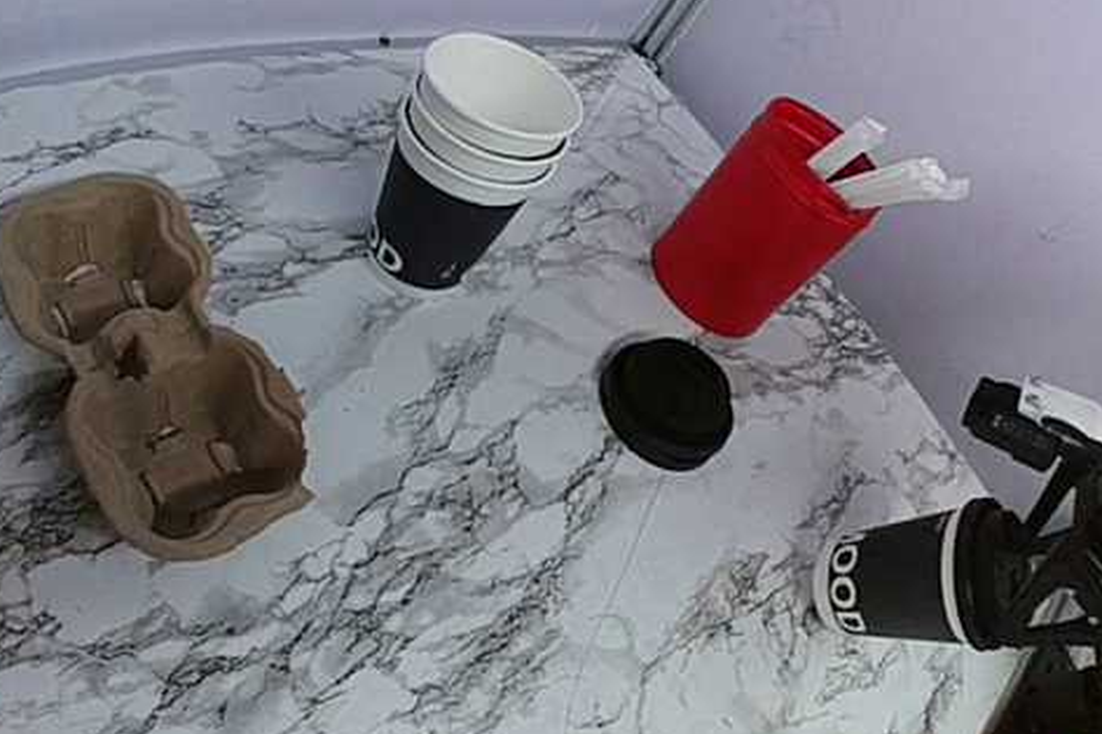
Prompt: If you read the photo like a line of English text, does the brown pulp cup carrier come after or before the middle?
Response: before

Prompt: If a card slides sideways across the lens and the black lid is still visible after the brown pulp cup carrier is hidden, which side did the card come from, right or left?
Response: left

